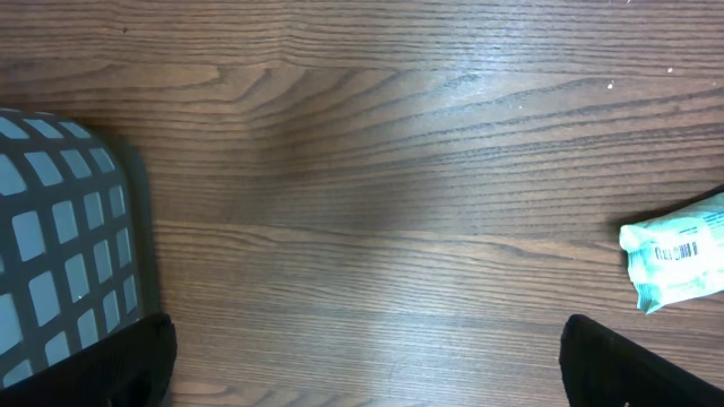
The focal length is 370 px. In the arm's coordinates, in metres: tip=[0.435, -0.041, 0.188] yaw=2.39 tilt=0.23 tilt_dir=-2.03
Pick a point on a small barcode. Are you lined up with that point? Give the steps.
Small barcode: pixel (684, 250)
Where the gripper would land: (379, 188)
Error right in the image ≈ 0.222 m
Error up in the image ≈ -0.038 m
Image right, in the arm's axes = (cos(yaw), sin(yaw)) = (cos(2.39), sin(2.39)) = (-0.731, 0.683)
Image up, in the arm's axes = (-sin(yaw), cos(yaw)) = (-0.683, -0.731)
Move = error right × image right + error up × image up = 0.222 × (-0.731, 0.683) + (-0.038) × (-0.683, -0.731) = (-0.136, 0.179) m
Target = tip + move = (0.435, -0.041) + (-0.136, 0.179) = (0.299, 0.138) m
Length of the move = √((-0.136)² + 0.179²) = 0.225 m
Lined up (within 0.02 m)? 0.225 ≥ 0.02, so no
